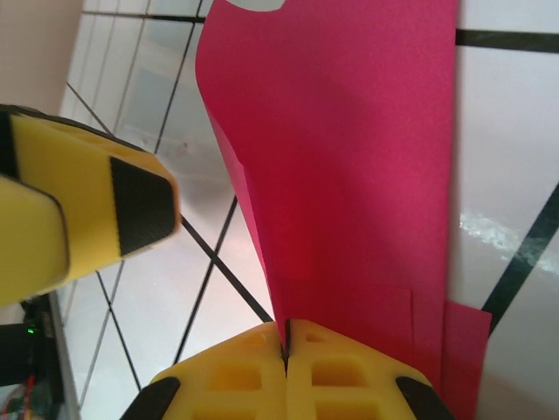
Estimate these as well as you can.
<question>How far into the scene is the spot at pixel column 124, row 31, counting from the camera? No need to be exact.</question>
<answer>approximately 308 mm</answer>
<question>How far into the scene is the paper @ column 349, row 158, counting from the camera? No need to be exact.</question>
<answer>approximately 101 mm</answer>
<question>How far into the scene is the spot at pixel column 145, row 105, counting from the camera? No need to be exact.</question>
<answer>approximately 244 mm</answer>
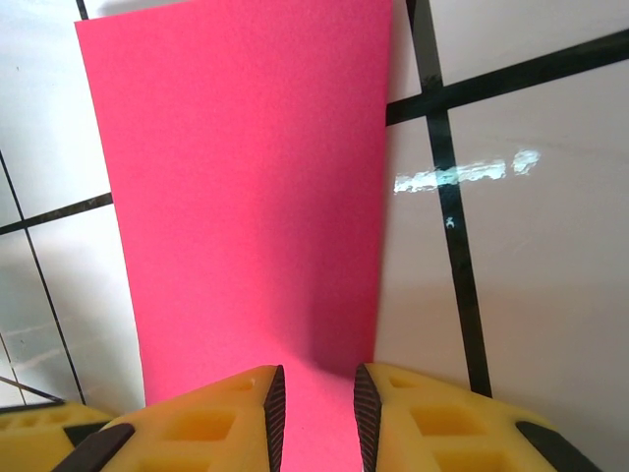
<question>How far into the scene is the spot at pixel column 154, row 147, counting from the camera? No need to be exact.</question>
<answer>approximately 114 mm</answer>
<question>How far into the scene is the paper @ column 247, row 197, counting from the camera? No need to be exact.</question>
<answer>approximately 99 mm</answer>
<question>How far into the scene is the spot at pixel column 495, row 311, counting from the camera? No need to be exact.</question>
<answer>approximately 72 mm</answer>
